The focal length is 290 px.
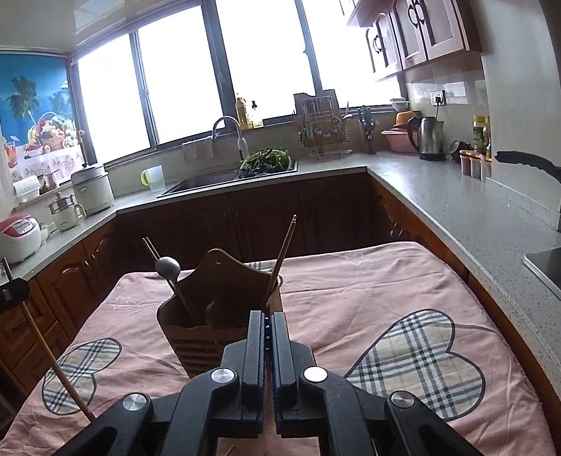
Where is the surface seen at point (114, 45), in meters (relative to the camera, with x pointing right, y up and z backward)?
(-1.392, 1.617, -1.773)

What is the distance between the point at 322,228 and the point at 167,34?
1.944 m

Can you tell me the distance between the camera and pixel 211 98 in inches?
77.72

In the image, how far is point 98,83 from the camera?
1900 mm

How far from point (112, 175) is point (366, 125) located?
6.405 ft

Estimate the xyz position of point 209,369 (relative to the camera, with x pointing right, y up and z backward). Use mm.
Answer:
(-95, -191, -345)

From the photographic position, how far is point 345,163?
1469mm

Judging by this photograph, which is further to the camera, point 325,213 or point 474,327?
point 325,213

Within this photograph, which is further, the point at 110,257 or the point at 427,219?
the point at 110,257

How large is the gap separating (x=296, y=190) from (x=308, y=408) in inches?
53.59

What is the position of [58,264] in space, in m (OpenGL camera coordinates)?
(-1.016, -0.151, -1.012)

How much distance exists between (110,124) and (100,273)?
4.826 ft

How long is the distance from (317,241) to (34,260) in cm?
142.1

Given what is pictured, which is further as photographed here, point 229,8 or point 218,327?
point 229,8

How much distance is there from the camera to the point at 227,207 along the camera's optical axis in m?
1.460

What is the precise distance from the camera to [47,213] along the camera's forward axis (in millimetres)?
1389

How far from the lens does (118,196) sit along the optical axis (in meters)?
2.039

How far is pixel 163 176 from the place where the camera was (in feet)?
6.498

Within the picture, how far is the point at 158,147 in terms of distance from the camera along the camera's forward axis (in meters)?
2.084

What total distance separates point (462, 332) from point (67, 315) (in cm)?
145.0

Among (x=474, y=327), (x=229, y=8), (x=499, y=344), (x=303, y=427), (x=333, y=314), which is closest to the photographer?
(x=303, y=427)

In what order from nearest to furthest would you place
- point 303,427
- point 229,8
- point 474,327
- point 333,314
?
point 303,427
point 474,327
point 333,314
point 229,8

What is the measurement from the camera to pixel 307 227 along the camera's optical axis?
1.476 m
